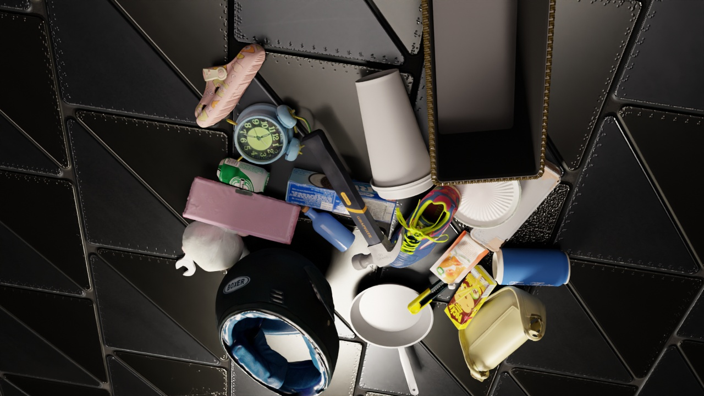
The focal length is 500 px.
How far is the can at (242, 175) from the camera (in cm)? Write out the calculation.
Opposite edges: (217, 167), (267, 183)
Real span parallel to the image plane ≈ 10.8 cm
Span in the image = √((267 - 217)² + (183 - 167)²) = 52 px
Distance from the camera = focal length · real span / span in the image = 500 · 10.8 / 52 = 103.8 cm
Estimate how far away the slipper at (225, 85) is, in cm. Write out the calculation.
Opposite edges: (255, 43), (200, 127)
Real span parallel to the image plane ≈ 18.5 cm
Span in the image = √((255 - 200)² + (127 - 43)²) = 100 px
Distance from the camera = focal length · real span / span in the image = 500 · 18.5 / 100 = 92.5 cm
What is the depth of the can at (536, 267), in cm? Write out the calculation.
Opposite edges: (492, 266), (570, 268)
Real span parallel to the image plane ≈ 16.8 cm
Span in the image = √((570 - 492)² + (268 - 266)²) = 78 px
Distance from the camera = focal length · real span / span in the image = 500 · 16.8 / 78 = 107.7 cm
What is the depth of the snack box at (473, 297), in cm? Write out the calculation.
Opposite edges: (487, 272), (451, 321)
Real span parallel to the image plane ≈ 13.8 cm
Span in the image = √((487 - 451)² + (321 - 272)²) = 61 px
Distance from the camera = focal length · real span / span in the image = 500 · 13.8 / 61 = 113.1 cm
